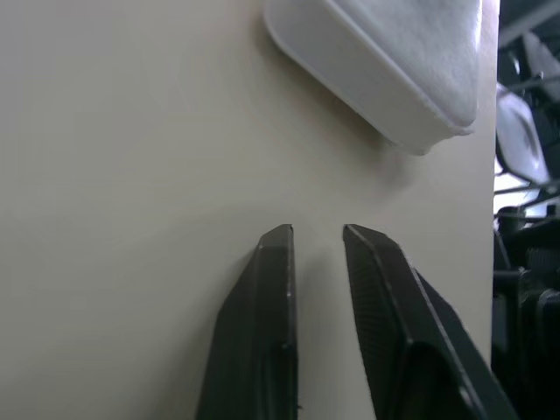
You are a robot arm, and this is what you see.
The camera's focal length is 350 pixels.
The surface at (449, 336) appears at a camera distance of 6.0 centimeters.
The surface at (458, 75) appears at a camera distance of 12.1 centimeters.
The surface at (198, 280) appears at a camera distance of 8.5 centimeters.
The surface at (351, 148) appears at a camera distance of 13.4 centimeters.
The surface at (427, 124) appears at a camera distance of 11.9 centimeters.
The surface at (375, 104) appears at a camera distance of 11.8 centimeters.
